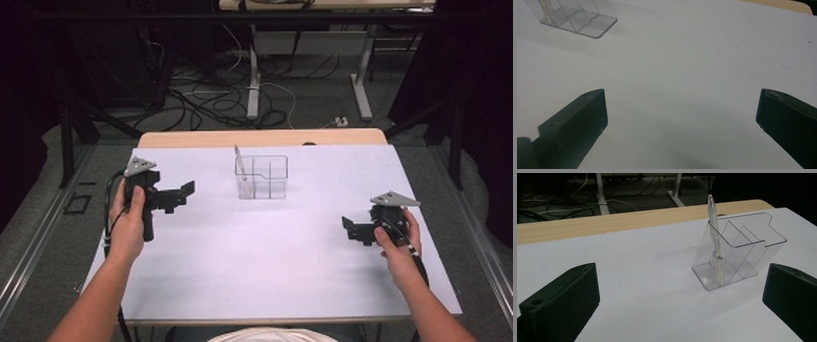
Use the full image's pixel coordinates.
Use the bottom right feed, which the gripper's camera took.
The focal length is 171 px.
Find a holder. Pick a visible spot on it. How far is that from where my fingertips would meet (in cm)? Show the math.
Where the fingertips would meet: pixel (684, 278), depth ≈ 11.4 cm
Holder: pixel (739, 251), depth ≈ 22.4 cm
Ahead = object depth - fingertip depth = 22.4 - 11.4 = 11.0 cm
Right of the fingertips ≈ 8.2 cm
Down from the fingertips ≈ -2.9 cm
Straight-line distance = √(ahead² + right² + down²) = √(11.0² + 8.2² + (-2.9)²) = 14.0 cm
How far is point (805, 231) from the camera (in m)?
0.480
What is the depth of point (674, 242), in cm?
36.0
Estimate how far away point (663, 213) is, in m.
0.466
